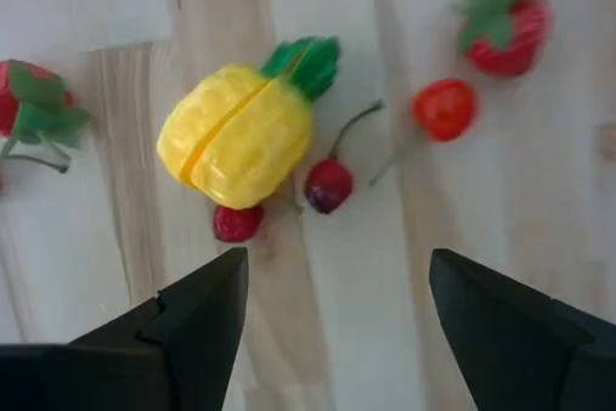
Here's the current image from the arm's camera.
Question: The orange-red cherry tomato at 445,107: which way does the leafy strawberry at 21,97 have to move to get there, right or left?
Answer: right

Question: which way does the orange-red cherry tomato at 445,107 need to move to get to the green crown? left or right?
Answer: left

